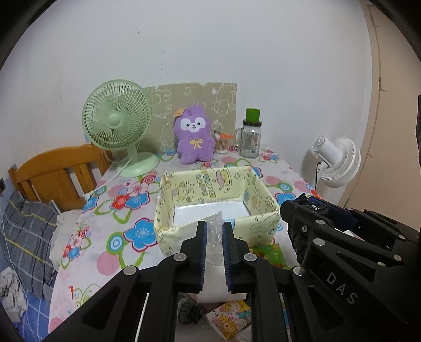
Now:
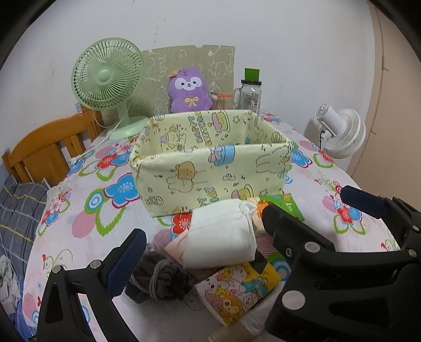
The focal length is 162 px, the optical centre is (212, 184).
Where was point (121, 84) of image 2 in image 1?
[131, 129]
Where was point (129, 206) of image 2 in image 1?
[148, 251]
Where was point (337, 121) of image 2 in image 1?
[333, 152]
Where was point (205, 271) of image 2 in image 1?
[212, 304]
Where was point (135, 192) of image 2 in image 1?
[152, 239]
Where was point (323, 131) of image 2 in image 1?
[319, 163]
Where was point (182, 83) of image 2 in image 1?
[187, 124]
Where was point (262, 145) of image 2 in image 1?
[256, 216]
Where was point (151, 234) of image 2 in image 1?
hidden
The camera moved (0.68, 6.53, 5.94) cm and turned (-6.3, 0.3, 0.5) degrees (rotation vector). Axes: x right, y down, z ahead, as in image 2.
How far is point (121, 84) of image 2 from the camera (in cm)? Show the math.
Same point in image 1: (131, 129)
Lens distortion: too large to triangulate
Estimated depth ~ 31.5 cm
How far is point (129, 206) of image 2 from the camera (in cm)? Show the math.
Same point in image 1: (148, 251)
Lens distortion: too large to triangulate
Estimated depth ~ 23.4 cm
